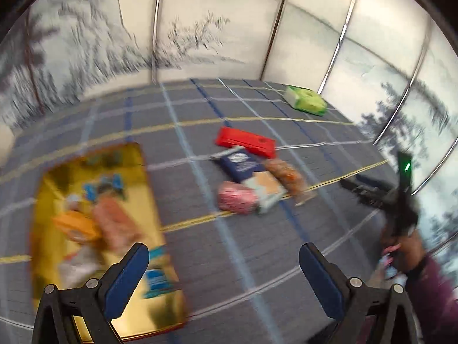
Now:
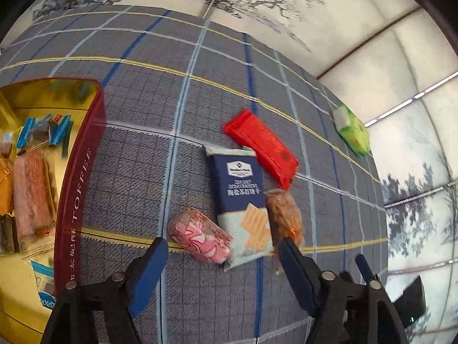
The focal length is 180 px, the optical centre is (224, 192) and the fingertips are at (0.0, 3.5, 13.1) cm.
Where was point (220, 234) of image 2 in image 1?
[247, 188]
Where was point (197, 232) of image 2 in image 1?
[234, 190]
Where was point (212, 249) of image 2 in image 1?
[247, 196]
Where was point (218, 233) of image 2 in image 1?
[245, 188]
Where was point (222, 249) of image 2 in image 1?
[252, 194]
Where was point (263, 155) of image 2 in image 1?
[247, 146]
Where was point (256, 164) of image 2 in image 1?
[247, 151]
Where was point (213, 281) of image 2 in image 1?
[261, 223]
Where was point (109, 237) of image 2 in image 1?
[183, 224]
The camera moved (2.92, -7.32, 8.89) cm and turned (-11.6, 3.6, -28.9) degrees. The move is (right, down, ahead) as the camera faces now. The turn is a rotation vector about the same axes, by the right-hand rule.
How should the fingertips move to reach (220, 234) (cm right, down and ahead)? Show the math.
In image 1: (247, 188)
Lens distortion: small
With the camera's turn undone = (247, 188) rotated by (11.6, -3.6, 28.9) degrees = (244, 162)
Parallax in y = 162 - 234 = -72 px
Pixels from centre = 162 - 192 = -30 px
Depth = (focal length * move down - pixels from centre * move ahead) / parallax = (180 * (-7.32) - (-30) * 8.89) / (-72) = (-1317.6 - (-266.7)) / (-72) = -1050.9 / (-72) = 14.6 cm
Right of the camera = (x - centre x) * depth / focal length = (220 - 224) * 14.6 / 180 = -0.3 cm
Down from the camera = (y - centre y) * depth / focal length = (234 - 192) * 14.6 / 180 = 3.4 cm
Offset = (right, down, depth) - fingertips = (-0.3, 3.4, 14.6) - (0.0, 3.5, 13.1) = (-0.3, -0.1, 1.5) cm
Between the fingers? maybe
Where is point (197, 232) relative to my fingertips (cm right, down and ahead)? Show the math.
In image 1: (234, 190)
Lens distortion: small
With the camera's turn undone = (234, 190) rotated by (11.6, -3.6, 28.9) degrees = (232, 157)
Parallax in y = 157 - 232 = -75 px
Pixels from centre = 157 - 192 = -35 px
Depth = (focal length * move down - pixels from centre * move ahead) / parallax = (180 * (-7.32) - (-35) * 8.89) / (-75) = (-1317.6 - (-311.15)) / (-75) = -1006.45 / (-75) = 13.4 cm
Right of the camera = (x - centre x) * depth / focal length = (197 - 224) * 13.4 / 180 = -2.0 cm
Down from the camera = (y - centre y) * depth / focal length = (232 - 192) * 13.4 / 180 = 3.0 cm
Offset = (right, down, depth) - fingertips = (-2.0, 3.0, 13.4) - (0.0, 3.5, 13.1) = (-2.0, -0.5, 0.3) cm
Between the fingers? maybe
